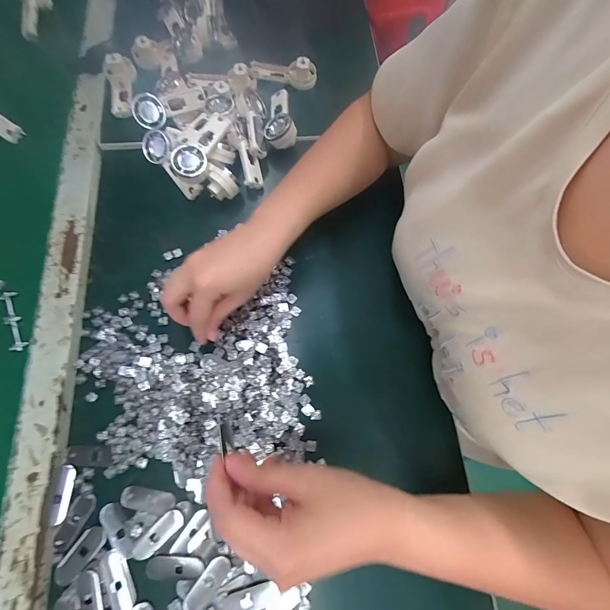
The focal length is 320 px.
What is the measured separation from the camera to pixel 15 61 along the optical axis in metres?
0.461

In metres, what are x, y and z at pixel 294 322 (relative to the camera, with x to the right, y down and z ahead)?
(-0.011, 0.020, 0.363)

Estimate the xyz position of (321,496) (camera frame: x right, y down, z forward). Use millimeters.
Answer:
(10, 119, 198)

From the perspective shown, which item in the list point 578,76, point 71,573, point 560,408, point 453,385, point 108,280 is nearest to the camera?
point 578,76

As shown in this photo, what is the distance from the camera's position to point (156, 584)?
0.287 metres

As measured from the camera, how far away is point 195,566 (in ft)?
0.949

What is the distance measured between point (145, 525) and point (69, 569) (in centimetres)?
7.0

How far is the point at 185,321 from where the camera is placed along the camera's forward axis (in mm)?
314

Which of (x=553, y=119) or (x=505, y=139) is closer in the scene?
(x=553, y=119)

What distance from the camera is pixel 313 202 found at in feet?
1.042

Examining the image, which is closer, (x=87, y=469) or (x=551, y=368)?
(x=551, y=368)

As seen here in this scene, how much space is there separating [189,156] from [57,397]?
0.294 meters

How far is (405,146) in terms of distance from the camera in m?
0.322

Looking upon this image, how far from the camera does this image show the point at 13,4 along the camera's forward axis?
0.448 m

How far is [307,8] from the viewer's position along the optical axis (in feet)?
2.048

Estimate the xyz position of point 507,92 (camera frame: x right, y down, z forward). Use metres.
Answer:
(0.128, -0.134, 0.199)

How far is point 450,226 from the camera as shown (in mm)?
237

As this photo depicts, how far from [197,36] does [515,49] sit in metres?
0.425

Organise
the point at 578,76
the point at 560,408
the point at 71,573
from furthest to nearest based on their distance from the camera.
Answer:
1. the point at 71,573
2. the point at 560,408
3. the point at 578,76

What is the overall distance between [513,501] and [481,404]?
0.381 feet

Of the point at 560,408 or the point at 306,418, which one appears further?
the point at 306,418

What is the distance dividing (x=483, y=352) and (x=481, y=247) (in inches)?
2.97

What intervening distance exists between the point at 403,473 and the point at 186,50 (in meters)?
0.600
